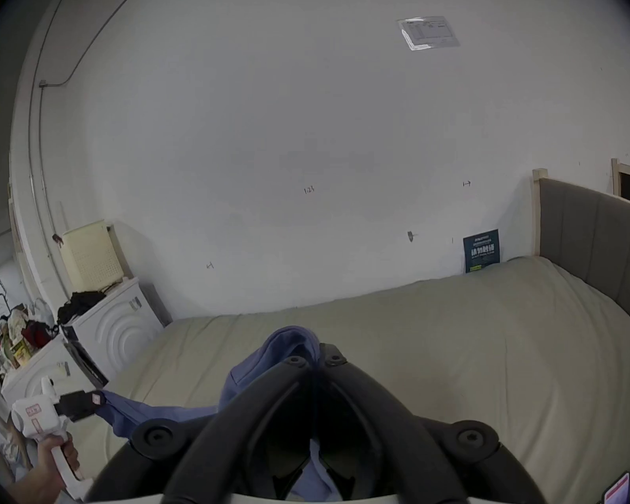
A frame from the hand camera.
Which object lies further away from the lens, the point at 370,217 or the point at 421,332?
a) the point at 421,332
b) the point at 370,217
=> b
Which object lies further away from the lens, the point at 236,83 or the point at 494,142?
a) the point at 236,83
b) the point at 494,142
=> a
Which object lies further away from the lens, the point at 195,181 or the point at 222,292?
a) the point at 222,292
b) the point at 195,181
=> a
